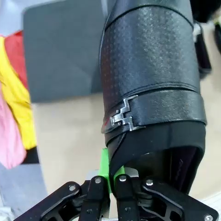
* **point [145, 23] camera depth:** 113 millimeters
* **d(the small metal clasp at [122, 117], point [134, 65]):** 38 millimeters
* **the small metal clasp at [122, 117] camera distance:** 113 millimeters
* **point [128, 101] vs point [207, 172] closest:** point [128, 101]
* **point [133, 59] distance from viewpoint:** 115 millimeters
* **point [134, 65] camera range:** 114 millimeters
